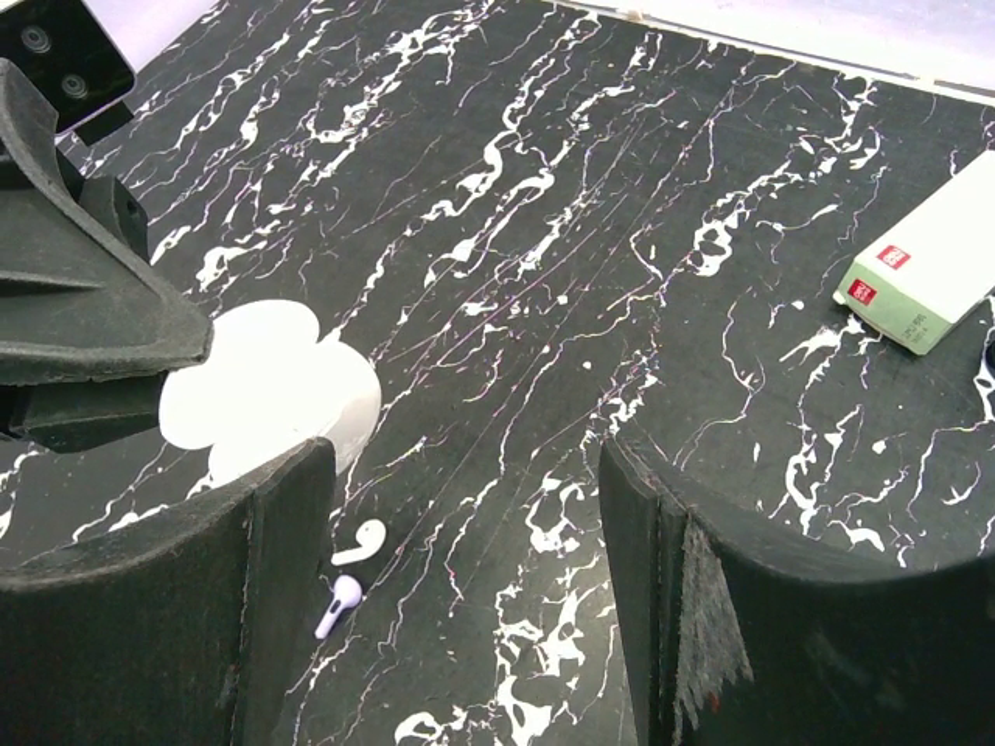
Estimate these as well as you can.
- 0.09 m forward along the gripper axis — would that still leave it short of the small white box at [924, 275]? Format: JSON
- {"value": true}
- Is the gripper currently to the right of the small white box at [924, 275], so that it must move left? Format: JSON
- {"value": false}
